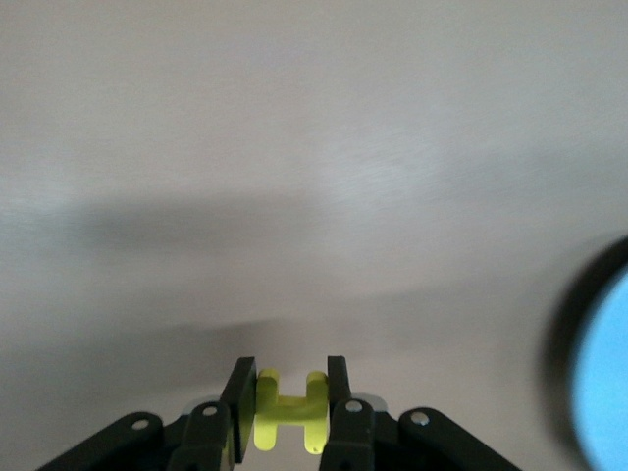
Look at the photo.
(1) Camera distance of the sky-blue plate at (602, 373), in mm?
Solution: 251 millimetres
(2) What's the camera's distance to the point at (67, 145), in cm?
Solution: 21.0 centimetres
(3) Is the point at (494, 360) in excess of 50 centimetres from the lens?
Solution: no
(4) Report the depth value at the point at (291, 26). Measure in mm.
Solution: 216 millimetres
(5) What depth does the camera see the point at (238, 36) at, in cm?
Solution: 21.4 centimetres
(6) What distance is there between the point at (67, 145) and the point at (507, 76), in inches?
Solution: 10.3 inches
